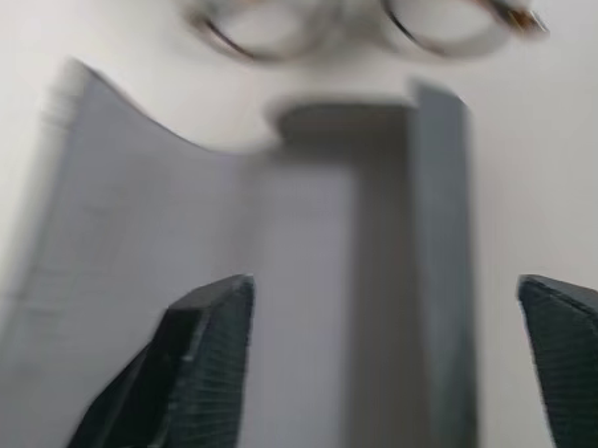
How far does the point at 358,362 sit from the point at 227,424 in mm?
61

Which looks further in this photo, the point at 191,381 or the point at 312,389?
the point at 312,389

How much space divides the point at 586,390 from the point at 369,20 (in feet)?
0.528

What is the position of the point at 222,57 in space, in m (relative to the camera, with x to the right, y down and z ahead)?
(-0.029, -0.063, 0.204)

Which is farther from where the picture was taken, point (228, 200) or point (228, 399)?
point (228, 200)

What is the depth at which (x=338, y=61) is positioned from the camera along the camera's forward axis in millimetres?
191

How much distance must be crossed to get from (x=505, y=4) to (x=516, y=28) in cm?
1.2

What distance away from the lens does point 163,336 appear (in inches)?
2.92

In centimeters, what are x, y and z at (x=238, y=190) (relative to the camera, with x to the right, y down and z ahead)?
(-1.9, -1.1, 17.3)

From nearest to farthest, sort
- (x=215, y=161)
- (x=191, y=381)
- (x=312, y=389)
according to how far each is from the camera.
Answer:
(x=191, y=381) → (x=312, y=389) → (x=215, y=161)

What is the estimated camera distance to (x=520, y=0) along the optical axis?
186mm

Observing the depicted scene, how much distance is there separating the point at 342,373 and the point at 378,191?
5.7 cm

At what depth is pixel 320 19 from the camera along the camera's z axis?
203mm

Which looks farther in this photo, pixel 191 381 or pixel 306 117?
pixel 306 117

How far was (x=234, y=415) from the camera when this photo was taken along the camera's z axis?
86mm

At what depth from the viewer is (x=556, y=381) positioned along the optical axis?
84 mm

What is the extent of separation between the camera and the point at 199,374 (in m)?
0.071

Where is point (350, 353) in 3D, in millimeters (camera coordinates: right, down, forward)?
(14, 34, 139)

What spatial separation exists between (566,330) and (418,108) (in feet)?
0.254

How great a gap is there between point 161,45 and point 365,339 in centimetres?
14.4

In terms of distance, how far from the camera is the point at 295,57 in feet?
0.645

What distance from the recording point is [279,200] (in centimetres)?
16.8

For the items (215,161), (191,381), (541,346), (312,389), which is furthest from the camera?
(215,161)
